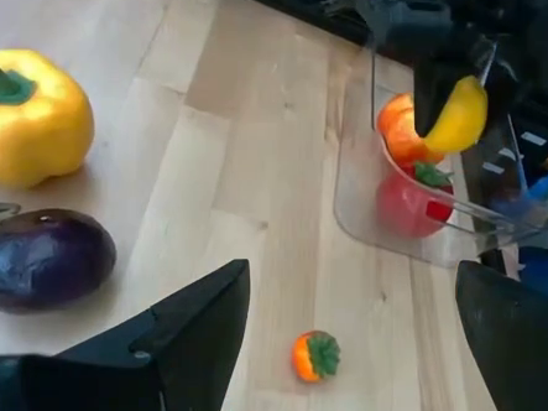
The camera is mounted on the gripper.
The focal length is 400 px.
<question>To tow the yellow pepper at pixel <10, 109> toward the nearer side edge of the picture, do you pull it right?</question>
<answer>no</answer>
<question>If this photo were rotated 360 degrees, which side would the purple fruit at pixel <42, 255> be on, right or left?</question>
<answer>left</answer>
